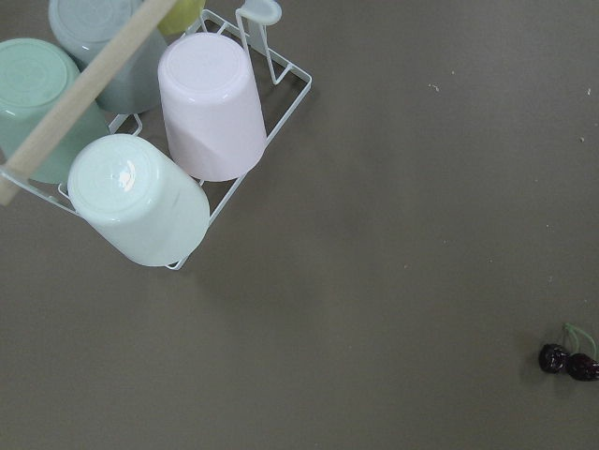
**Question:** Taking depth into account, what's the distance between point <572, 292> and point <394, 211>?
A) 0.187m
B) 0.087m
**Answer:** A

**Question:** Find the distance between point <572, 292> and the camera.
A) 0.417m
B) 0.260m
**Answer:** A

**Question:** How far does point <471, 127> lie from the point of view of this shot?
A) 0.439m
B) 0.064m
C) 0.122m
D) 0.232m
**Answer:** A

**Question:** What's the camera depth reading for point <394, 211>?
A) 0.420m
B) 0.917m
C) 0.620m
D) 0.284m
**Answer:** A

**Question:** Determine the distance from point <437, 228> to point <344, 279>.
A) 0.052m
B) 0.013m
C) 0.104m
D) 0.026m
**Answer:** C

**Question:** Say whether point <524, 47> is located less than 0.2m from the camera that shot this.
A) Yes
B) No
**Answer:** B

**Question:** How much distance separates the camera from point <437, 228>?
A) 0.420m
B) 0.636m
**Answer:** A

